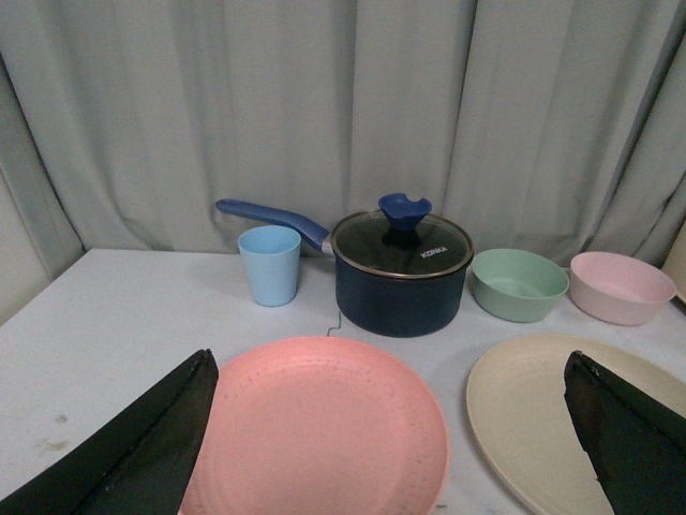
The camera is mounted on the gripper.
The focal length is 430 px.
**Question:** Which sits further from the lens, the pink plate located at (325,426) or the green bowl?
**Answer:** green bowl

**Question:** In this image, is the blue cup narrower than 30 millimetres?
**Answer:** no

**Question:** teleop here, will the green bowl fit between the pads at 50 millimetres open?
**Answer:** no

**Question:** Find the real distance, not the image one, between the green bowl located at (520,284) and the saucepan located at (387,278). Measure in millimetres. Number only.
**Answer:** 247

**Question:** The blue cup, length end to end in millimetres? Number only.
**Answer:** 104

